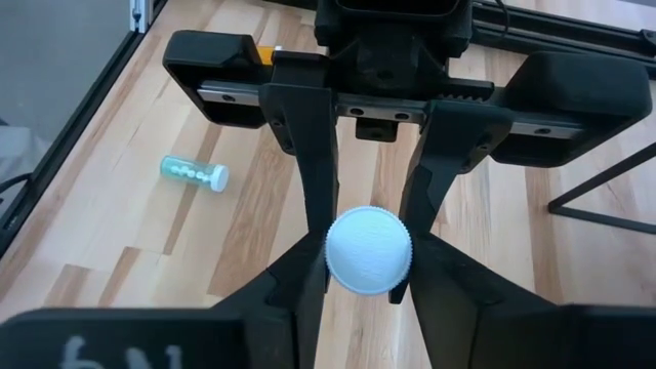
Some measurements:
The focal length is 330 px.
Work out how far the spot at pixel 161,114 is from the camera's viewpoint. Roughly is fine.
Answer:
~0.37 m.
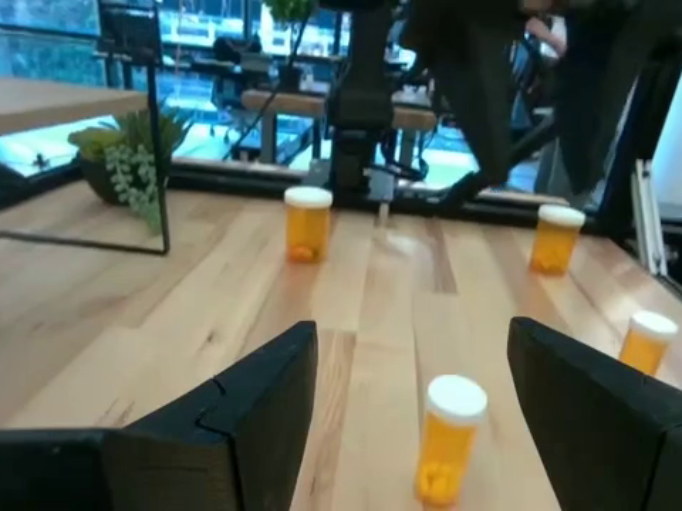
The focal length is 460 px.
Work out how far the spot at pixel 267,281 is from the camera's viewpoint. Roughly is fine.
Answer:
~0.42 m.
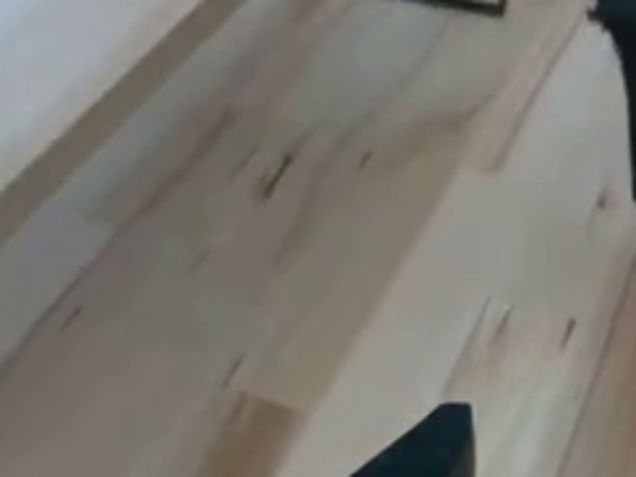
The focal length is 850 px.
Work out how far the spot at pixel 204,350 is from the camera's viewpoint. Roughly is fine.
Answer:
~0.36 m.
